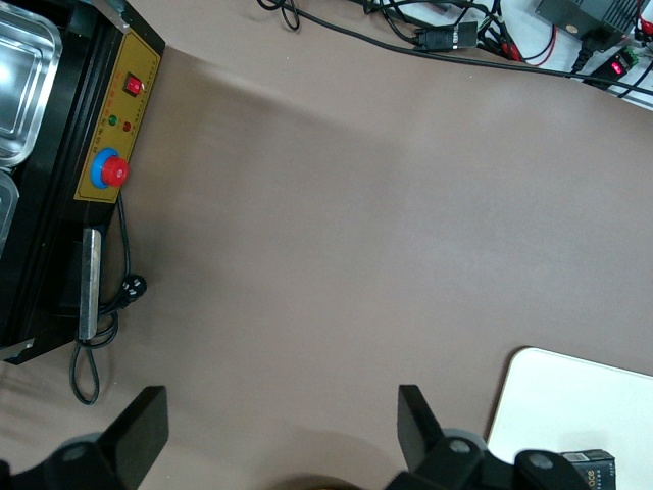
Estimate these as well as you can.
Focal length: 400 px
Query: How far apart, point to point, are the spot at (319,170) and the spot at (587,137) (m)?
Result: 0.401 m.
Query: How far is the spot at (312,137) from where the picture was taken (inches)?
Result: 22.5 in.
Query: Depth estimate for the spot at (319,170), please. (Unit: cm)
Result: 57.7 cm.
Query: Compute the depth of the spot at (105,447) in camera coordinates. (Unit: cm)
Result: 9.9 cm.
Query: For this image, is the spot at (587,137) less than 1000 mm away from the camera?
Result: Yes.
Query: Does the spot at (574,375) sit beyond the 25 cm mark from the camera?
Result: Yes.
